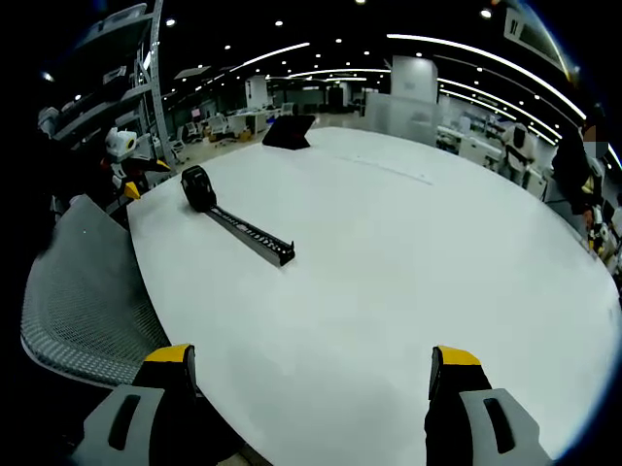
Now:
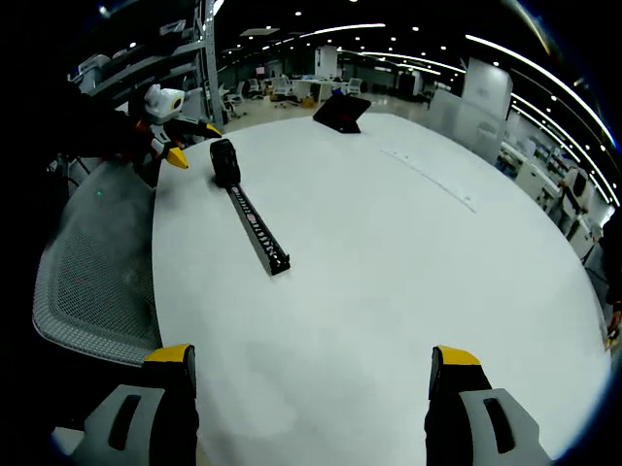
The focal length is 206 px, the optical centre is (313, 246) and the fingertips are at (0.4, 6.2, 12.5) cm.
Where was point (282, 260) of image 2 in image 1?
[287, 250]
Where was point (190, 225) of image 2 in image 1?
[179, 247]
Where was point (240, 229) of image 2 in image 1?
[231, 239]
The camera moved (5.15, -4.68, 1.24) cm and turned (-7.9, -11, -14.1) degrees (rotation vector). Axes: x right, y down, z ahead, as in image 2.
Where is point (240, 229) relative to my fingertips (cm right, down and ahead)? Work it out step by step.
Match in image 1: (231, 239)
Lens distortion: small
Corrected for the turn = (231, 239) rotated by (7.9, 11, 14.1) degrees = (280, 197)
Disparity in x = 280 − 240 = 40 px
Pixels from centre = 280 − 313 = -33 px
Depth = (focal length × move right − pixels from centre × move ahead) ÷ disparity = (206 × 5.15 − (-33) × 1.24) ÷ 40 = (1060.9 − (-40.92)) ÷ 40 = 1101.82 ÷ 40 = 27.5 cm
Right of the camera ≈ -10.1 cm
Down from the camera ≈ -2.3 cm
From the fingertips = (right, down, depth) − fingertips = (-10.1, -2.3, 27.5) − (0.4, 6.2, 12.5) = (-10.5, -8.5, 15.0) cm
Would the fingertips close on that exact spot? no
